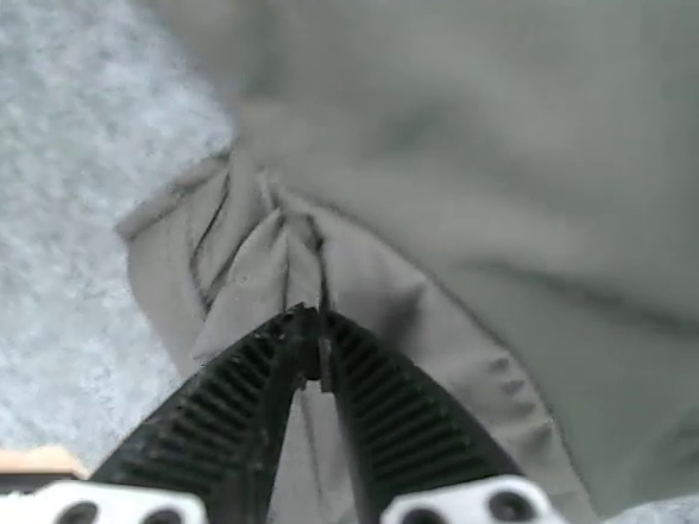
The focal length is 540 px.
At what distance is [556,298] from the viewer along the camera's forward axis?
14.1cm

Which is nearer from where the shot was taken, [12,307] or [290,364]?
[290,364]

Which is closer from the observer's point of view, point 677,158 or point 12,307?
point 677,158

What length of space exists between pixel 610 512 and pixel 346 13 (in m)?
0.17

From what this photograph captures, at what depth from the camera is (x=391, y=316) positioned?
14.4 cm

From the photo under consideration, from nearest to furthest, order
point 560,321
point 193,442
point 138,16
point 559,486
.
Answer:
point 193,442 < point 138,16 < point 560,321 < point 559,486

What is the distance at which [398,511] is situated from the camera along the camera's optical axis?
0.07 m

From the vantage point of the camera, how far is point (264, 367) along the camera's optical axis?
11.1 cm

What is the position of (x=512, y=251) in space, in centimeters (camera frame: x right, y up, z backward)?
(4.0, 0.3, -13.5)

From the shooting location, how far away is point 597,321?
0.473ft

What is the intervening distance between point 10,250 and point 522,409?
0.15m

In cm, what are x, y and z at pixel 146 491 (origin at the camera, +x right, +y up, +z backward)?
(-3.0, -3.4, -7.9)

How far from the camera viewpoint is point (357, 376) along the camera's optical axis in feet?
0.36

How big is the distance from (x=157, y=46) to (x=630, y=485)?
17.8 centimetres

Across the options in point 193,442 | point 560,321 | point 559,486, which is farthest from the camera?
point 559,486

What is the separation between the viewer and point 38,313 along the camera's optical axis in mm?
153

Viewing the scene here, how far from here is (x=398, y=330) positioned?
0.480 ft

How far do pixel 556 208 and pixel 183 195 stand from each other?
0.09m

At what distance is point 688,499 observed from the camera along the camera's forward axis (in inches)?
7.11

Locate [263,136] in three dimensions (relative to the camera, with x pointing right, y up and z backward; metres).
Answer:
(-0.020, 0.030, -0.128)

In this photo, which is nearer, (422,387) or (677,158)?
(422,387)

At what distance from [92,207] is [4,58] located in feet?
0.13
